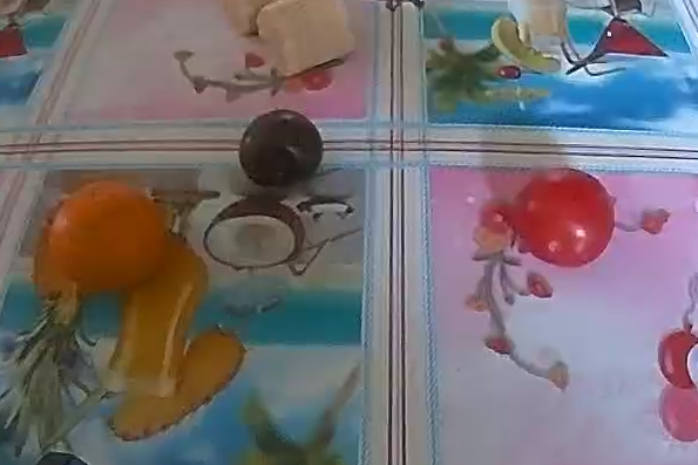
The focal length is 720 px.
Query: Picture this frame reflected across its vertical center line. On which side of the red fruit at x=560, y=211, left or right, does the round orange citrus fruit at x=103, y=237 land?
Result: Right.
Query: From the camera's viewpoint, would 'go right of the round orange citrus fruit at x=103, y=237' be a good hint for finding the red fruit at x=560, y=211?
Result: Yes.
